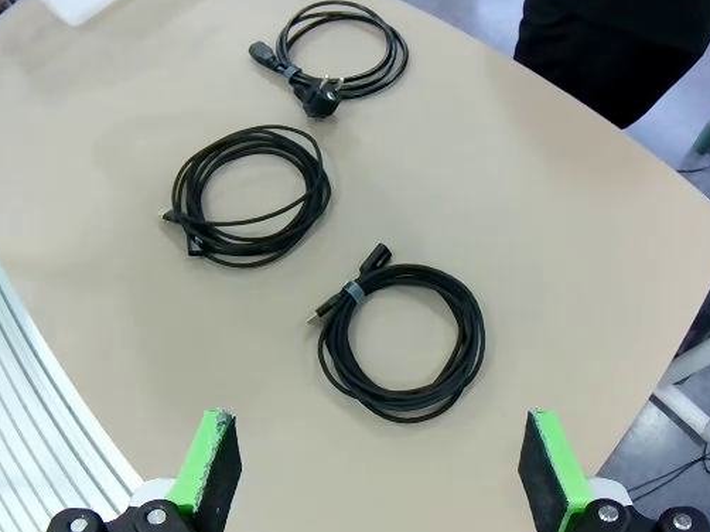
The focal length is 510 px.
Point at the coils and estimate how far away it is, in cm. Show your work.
Location: (403, 337)
Edges: (348, 394), (459, 280)
Apparent span = √((459 − 348)² + (394 − 280)²) = 159 px
Physical span ≈ 13.5 cm
Depth = focal length × physical span ÷ apparent span = 510 × 13.5 ÷ 159 = 43.3 cm
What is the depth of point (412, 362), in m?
0.432
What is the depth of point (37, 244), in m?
0.505
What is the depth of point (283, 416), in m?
0.421
